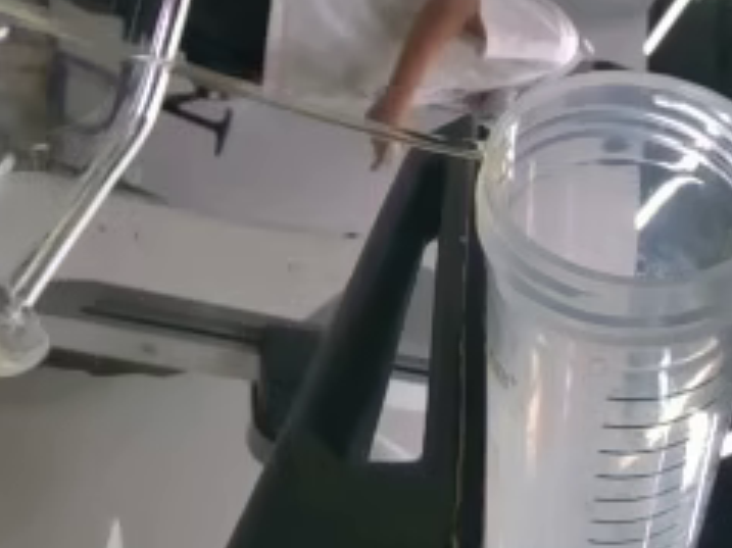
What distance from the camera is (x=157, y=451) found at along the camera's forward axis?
10.521 feet

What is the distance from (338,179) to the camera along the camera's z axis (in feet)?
11.704

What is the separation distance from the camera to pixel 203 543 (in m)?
3.125

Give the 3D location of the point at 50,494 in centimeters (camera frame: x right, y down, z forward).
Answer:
(-89.6, 63.6, 312.4)

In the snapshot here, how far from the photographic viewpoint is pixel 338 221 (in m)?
3.508

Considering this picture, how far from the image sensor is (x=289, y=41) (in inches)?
84.44

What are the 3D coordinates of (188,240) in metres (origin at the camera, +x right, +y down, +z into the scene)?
(-0.327, -0.067, 1.975)

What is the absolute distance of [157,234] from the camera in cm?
197.2

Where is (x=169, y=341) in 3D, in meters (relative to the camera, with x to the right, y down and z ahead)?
(-0.355, 0.123, 1.961)

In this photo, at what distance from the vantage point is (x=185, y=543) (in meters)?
3.118

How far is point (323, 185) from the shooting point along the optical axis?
11.664 ft

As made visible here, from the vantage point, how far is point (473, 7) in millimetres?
2072
